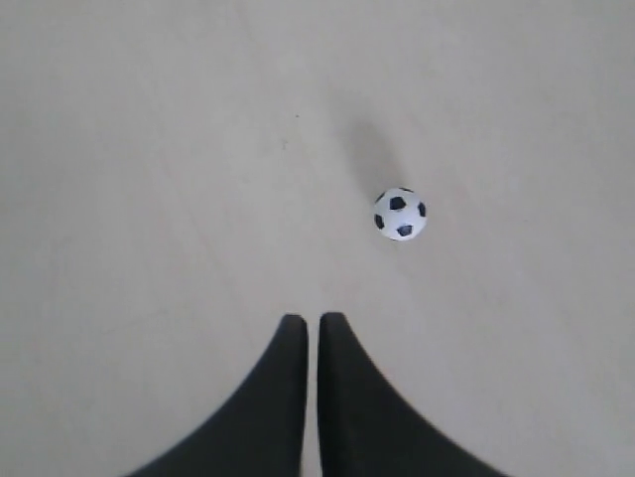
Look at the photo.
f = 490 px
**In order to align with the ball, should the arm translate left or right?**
right

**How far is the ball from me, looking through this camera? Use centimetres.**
30.8 centimetres

